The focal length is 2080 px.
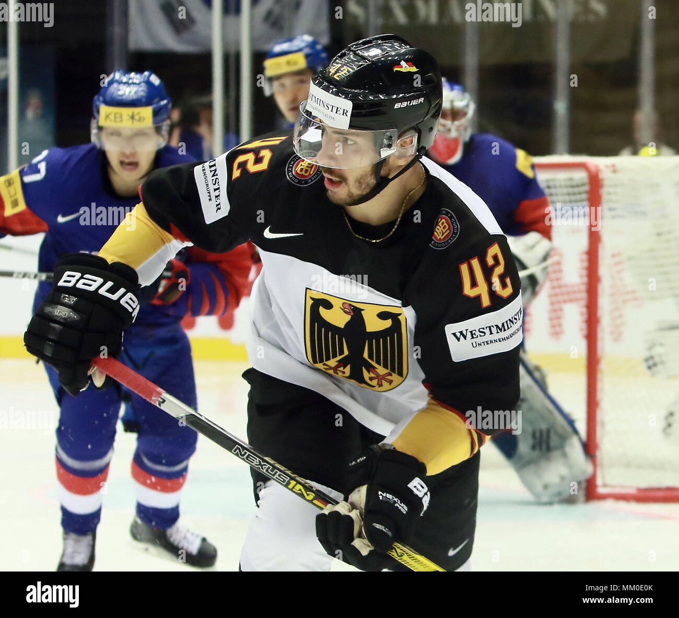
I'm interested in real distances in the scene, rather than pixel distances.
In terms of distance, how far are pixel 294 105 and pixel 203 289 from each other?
8.27 feet

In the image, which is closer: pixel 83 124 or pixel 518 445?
pixel 518 445

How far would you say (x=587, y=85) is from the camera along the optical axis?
14.0 m

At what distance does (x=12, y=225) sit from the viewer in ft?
18.3

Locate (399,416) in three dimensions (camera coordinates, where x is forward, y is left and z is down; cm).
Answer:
(414, -12, 21)

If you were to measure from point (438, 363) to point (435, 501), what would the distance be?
449 millimetres

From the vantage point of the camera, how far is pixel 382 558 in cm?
350

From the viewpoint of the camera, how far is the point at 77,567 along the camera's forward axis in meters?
5.44

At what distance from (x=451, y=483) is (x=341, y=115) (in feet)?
2.71

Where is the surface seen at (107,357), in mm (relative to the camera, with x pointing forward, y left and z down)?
(3857, 430, 90)

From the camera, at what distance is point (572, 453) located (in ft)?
23.8

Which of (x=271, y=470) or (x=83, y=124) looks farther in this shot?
(x=83, y=124)

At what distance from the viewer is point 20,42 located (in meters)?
12.4

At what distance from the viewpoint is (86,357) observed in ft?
12.0

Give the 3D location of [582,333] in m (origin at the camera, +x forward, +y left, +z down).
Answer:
(7.94, -0.93, 0.09)

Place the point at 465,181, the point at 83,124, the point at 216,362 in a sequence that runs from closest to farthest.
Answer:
the point at 465,181, the point at 216,362, the point at 83,124

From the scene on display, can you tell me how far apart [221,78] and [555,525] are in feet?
19.1

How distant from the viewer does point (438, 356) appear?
360cm

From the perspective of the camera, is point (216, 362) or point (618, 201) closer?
point (618, 201)

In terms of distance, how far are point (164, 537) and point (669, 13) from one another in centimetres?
846

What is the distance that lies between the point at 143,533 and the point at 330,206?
2485 millimetres

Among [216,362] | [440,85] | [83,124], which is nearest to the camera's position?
[440,85]
